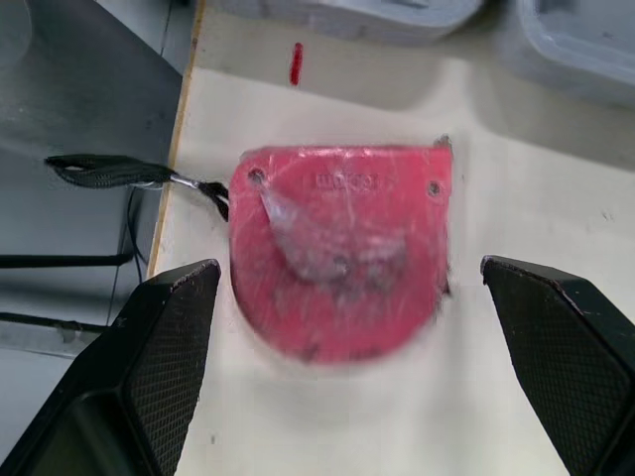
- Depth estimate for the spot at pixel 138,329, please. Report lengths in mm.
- About 64 mm
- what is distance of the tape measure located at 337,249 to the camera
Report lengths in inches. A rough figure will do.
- About 4 in
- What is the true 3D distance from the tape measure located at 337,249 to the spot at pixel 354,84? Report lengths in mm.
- About 50 mm
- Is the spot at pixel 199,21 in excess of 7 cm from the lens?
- Yes
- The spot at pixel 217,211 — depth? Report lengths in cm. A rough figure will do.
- About 11 cm
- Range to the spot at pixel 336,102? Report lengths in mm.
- About 113 mm
